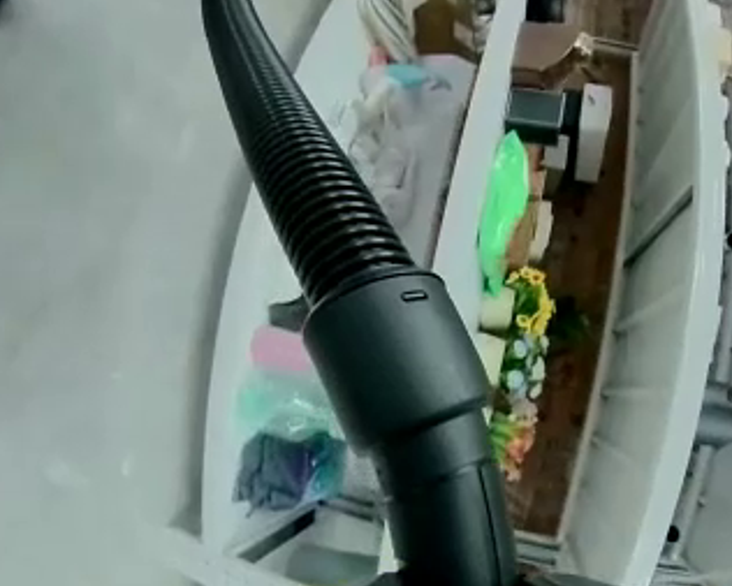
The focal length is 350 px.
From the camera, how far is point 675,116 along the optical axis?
0.66m

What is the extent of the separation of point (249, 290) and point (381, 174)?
0.56m

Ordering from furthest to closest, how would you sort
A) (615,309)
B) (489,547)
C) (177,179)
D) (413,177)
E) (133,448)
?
(413,177) > (615,309) > (177,179) > (133,448) > (489,547)

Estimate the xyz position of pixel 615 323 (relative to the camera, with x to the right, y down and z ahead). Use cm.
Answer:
(74.5, 5.1, 90.1)

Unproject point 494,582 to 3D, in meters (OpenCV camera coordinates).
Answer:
(0.031, 0.075, 0.066)

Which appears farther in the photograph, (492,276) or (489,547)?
(492,276)

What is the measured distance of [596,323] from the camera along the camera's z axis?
1001 millimetres

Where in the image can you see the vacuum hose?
(332, 211)

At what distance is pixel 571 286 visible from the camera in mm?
1069

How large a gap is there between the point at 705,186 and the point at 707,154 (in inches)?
2.85

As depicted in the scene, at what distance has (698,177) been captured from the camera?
0.45 meters

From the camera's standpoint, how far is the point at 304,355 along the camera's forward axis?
0.71m

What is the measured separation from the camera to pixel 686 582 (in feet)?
1.71

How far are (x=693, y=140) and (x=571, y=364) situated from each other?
2.492 feet

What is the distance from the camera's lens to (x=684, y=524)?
62.9cm

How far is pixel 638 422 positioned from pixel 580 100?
0.94 meters

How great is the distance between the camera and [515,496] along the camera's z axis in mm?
957

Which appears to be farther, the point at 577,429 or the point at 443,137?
the point at 443,137
